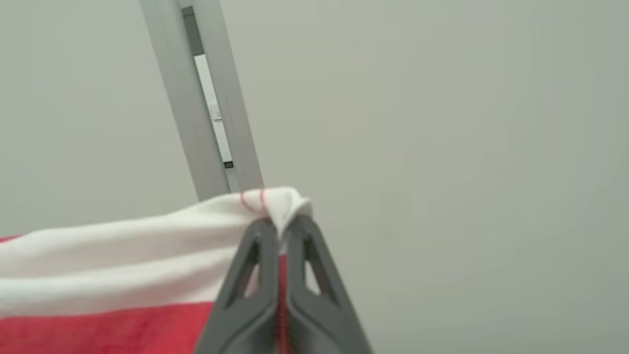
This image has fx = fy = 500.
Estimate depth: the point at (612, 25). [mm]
450
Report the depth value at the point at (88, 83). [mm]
560
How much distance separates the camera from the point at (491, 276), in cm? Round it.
56
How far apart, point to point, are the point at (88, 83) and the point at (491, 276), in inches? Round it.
20
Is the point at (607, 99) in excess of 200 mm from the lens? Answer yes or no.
Yes.
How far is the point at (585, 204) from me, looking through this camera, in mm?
524
